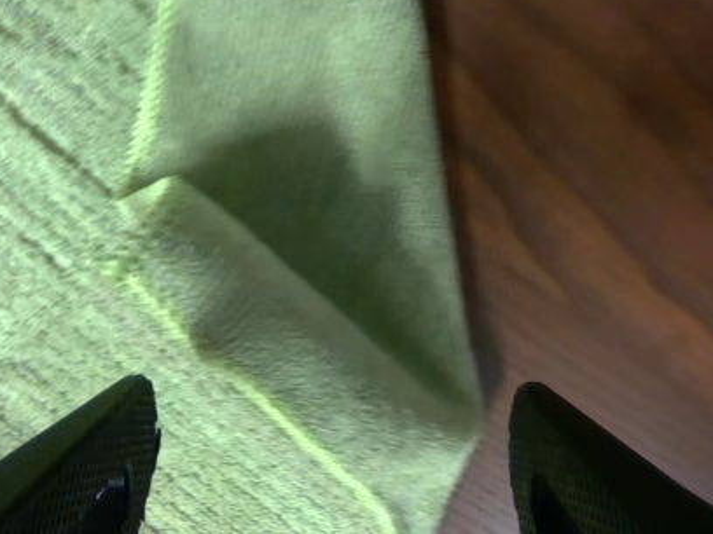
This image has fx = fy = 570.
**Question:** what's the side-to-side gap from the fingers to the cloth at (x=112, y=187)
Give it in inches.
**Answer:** 2.4 in to the left

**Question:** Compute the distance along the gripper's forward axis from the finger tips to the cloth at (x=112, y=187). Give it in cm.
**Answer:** 7.4 cm

